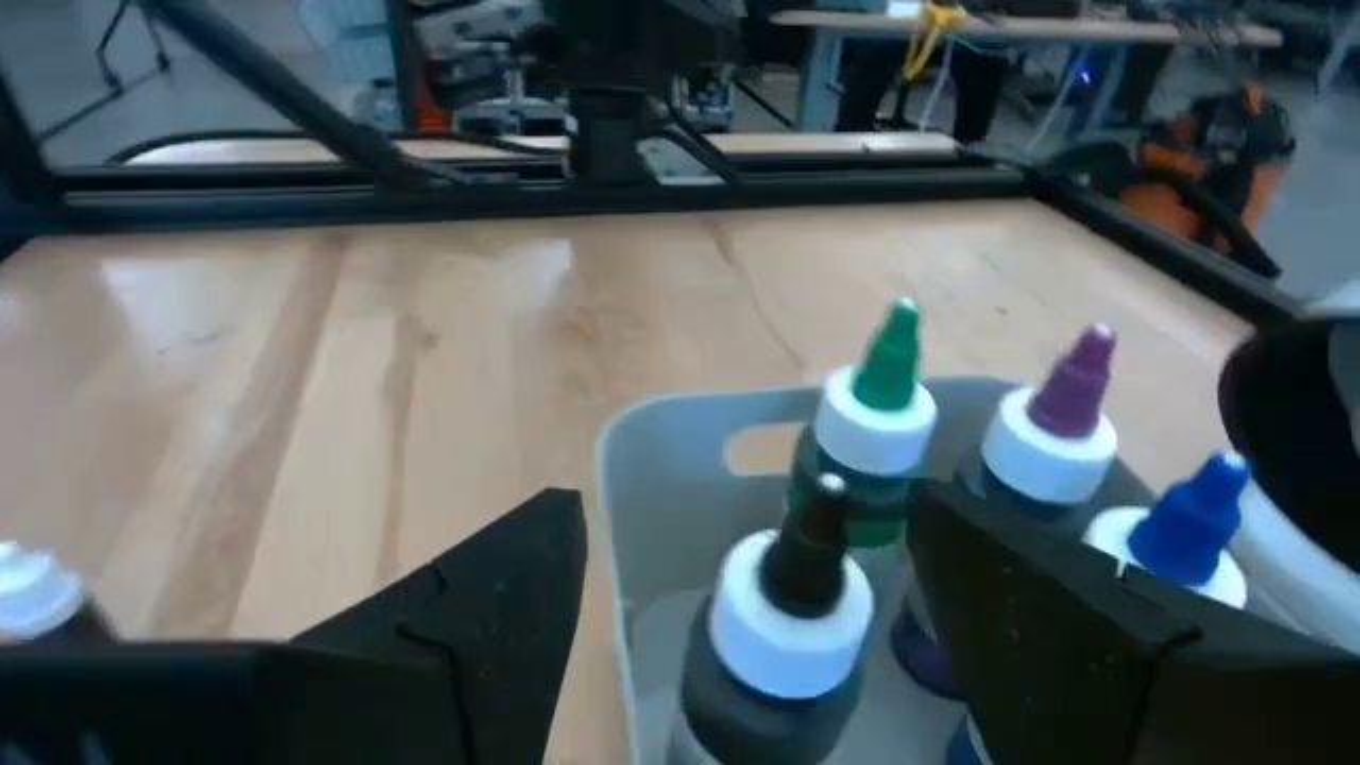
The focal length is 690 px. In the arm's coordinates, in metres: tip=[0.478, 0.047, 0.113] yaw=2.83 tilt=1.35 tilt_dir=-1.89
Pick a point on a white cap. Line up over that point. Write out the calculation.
White cap: pixel (39, 587)
Spot straight below the gripper: (740, 591)
Gap right in the picture ≈ -0.179 m
Gap up in the picture ≈ 0.041 m
Picture right, in the arm's axes = (cos(yaw), sin(yaw)) = (cos(2.83), sin(2.83)) = (-0.952, 0.307)
Picture up, in the arm's axes = (-sin(yaw), cos(yaw)) = (-0.307, -0.952)
Move = gap right × picture right + gap up × picture up = -0.179 × (-0.952, 0.307) + 0.041 × (-0.307, -0.952) = (0.158, -0.094) m
New position = tip + move = (0.478, 0.047) + (0.158, -0.094) = (0.636, -0.047) m
Length of the move = √(0.158² + (-0.094)²) = 0.184 m
Already lined up (within 0.02 m)? 0.184 ≥ 0.02, so no
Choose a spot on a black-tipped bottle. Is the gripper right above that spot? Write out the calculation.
Black-tipped bottle: pixel (768, 683)
Spot straight below the gripper: (740, 591)
Gap right in the picture ≈ 0.004 m
Gap up in the picture ≈ -0.010 m
Picture right, in the arm's axes = (cos(yaw), sin(yaw)) = (cos(2.83), sin(2.83)) = (-0.952, 0.307)
Picture up, in the arm's axes = (-sin(yaw), cos(yaw)) = (-0.307, -0.952)
Move = gap right × picture right + gap up × picture up = 0.004 × (-0.952, 0.307) + (-0.010) × (-0.307, -0.952) = (-0.001, 0.011) m
New position = tip + move = (0.478, 0.047) + (-0.001, 0.011) = (0.477, 0.058) m
Length of the move = √((-0.001)² + 0.011²) = 0.011 m
Lined up (within 0.02 m)? 0.011 < 0.02, so yes
